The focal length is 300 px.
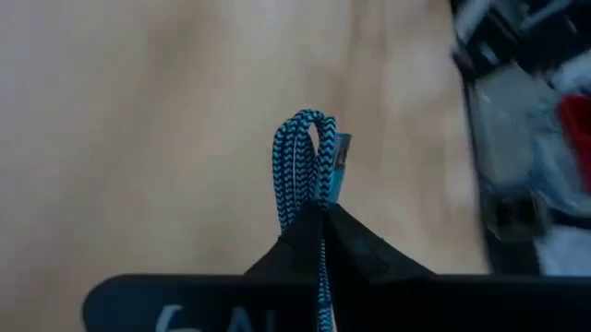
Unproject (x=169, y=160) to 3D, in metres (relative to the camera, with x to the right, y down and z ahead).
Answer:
(-0.068, -0.005, 0.158)

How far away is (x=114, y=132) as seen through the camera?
0.148m

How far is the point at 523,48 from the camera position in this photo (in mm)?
597

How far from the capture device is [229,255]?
159 millimetres

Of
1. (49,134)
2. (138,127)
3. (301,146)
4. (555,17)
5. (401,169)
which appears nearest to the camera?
(301,146)

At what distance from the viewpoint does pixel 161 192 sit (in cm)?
15.1

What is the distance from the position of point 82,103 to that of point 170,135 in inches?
1.65

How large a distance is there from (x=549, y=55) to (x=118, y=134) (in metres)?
0.786

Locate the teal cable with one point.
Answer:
(309, 175)

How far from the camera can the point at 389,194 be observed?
24.8cm

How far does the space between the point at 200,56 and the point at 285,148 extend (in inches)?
4.68

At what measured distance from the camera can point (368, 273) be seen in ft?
0.199

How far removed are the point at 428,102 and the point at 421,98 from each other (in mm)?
11

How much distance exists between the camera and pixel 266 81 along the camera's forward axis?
0.214 metres

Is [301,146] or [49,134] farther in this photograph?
[49,134]

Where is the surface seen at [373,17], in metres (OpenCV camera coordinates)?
(0.086, -0.171, 0.335)

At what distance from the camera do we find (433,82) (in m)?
0.364

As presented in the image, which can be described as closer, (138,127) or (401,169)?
(138,127)
